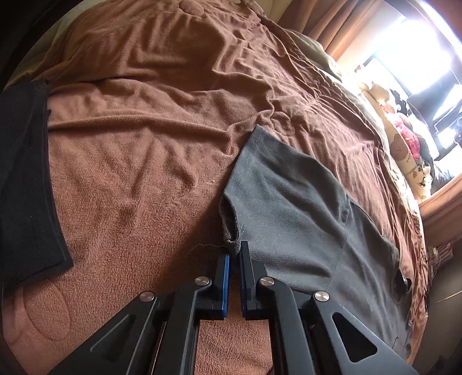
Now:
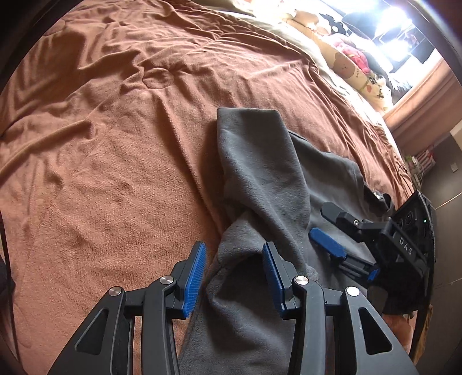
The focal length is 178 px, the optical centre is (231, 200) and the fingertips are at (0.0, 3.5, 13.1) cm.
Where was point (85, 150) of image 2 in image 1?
[221, 163]
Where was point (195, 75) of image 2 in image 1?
[310, 135]
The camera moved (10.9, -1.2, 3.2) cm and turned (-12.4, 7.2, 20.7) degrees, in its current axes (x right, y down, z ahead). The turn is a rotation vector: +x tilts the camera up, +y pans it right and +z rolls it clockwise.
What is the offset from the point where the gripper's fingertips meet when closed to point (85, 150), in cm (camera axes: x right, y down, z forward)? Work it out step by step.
Match in image 1: (221, 163)
Lens distortion: too large to triangulate
Estimated depth ≈ 14.0 cm
Right of the camera ≈ -16.1 cm
Down from the camera ≈ -5.5 cm
Offset = (right, down, depth) - fingertips = (-16.1, -5.5, 14.0) - (0.0, 3.5, 13.1) = (-16.1, -9.0, 0.9) cm
Between the fingers? no
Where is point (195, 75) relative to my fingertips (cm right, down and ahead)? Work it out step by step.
Match in image 1: (310, 135)
Lens distortion: too large to triangulate
Estimated depth ≈ 23.4 cm
Right of the camera ≈ -6.1 cm
Down from the camera ≈ -20.6 cm
Offset = (right, down, depth) - fingertips = (-6.1, -20.6, 23.4) - (0.0, 3.5, 13.1) = (-6.1, -24.1, 10.3) cm
Between the fingers? no
